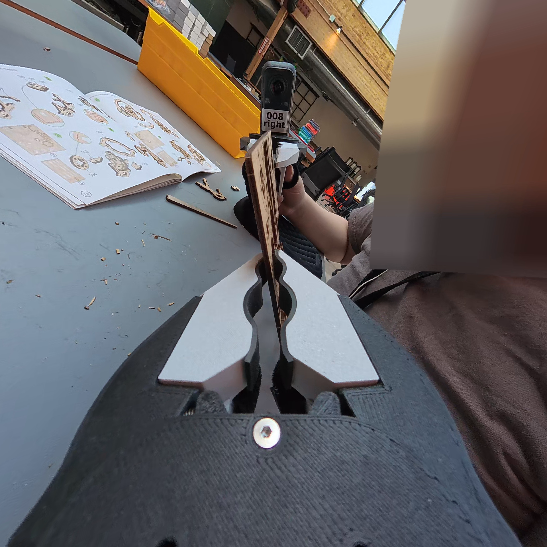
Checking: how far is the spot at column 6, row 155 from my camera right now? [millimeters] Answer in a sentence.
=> The z-distance from the camera to the spot at column 6, row 155 is 157 millimeters.
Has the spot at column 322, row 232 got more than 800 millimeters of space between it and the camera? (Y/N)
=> N
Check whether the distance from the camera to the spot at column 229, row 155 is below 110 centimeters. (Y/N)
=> Y
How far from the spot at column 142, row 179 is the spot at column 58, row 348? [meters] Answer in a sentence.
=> The actual distance between the spot at column 58, row 348 and the spot at column 142, row 179 is close to 0.171 meters.
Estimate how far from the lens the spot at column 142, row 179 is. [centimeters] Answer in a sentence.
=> The spot at column 142, row 179 sits 22.3 centimeters from the camera.
